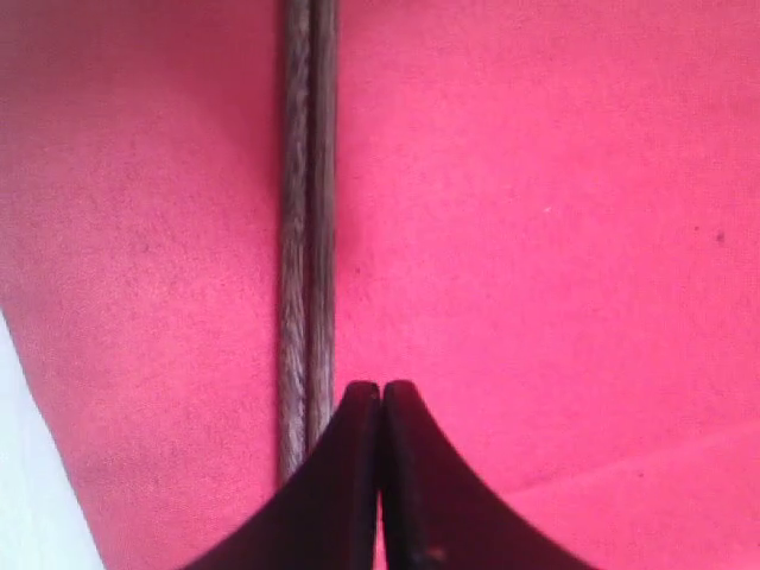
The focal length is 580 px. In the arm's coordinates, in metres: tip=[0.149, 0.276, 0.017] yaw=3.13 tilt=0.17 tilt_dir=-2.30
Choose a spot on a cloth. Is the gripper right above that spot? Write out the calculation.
Cloth: pixel (534, 214)
Where the gripper would land: (356, 345)
Gap right in the image ≈ 0.049 m
Gap up in the image ≈ 0.036 m
Image right, in the arm's axes = (cos(yaw), sin(yaw)) = (cos(3.13), sin(3.13)) = (-1.000, 0.012)
Image up, in the arm's axes = (-sin(yaw), cos(yaw)) = (-0.012, -1.000)
Move = gap right × image right + gap up × image up = 0.049 × (-1.000, 0.012) + 0.036 × (-0.012, -1.000) = (-0.049, -0.035) m
Goal = tip + move = (0.149, 0.276) + (-0.049, -0.035) = (0.100, 0.241) m
Length of the move = √((-0.049)² + (-0.035)²) = 0.060 m
Lined up (within 0.02 m)? 0.060 ≥ 0.02, so no
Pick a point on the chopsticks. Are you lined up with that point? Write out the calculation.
Chopsticks: pixel (306, 214)
Where the gripper would land: (356, 345)
Gap right in the image ≈ -0.013 m
Gap up in the image ≈ 0.036 m
Image right, in the arm's axes = (cos(yaw), sin(yaw)) = (cos(3.13), sin(3.13)) = (-1.000, 0.012)
Image up, in the arm's axes = (-sin(yaw), cos(yaw)) = (-0.012, -1.000)
Move = gap right × image right + gap up × image up = -0.013 × (-1.000, 0.012) + 0.036 × (-0.012, -1.000) = (0.013, -0.036) m
Goal = tip + move = (0.149, 0.276) + (0.013, -0.036) = (0.162, 0.240) m
Length of the move = √(0.013² + (-0.036)²) = 0.038 m
Lined up (within 0.02 m)? 0.038 ≥ 0.02, so no
